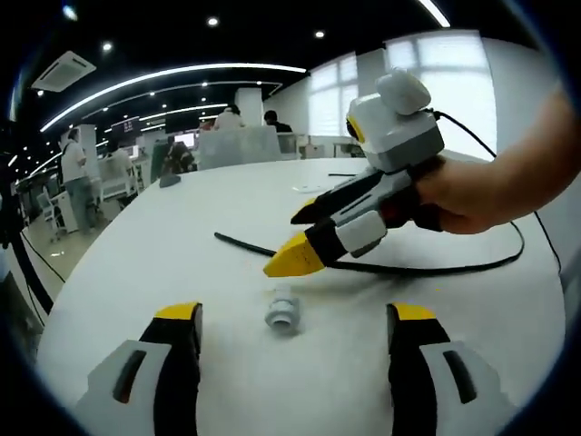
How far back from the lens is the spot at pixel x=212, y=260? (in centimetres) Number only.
19.3
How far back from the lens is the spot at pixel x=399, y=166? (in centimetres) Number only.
12.1
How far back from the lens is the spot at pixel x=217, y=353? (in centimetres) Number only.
9.5
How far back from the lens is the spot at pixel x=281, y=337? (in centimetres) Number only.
11.2
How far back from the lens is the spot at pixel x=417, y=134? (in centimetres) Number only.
10.3
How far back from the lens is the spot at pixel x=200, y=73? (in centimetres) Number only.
327.7
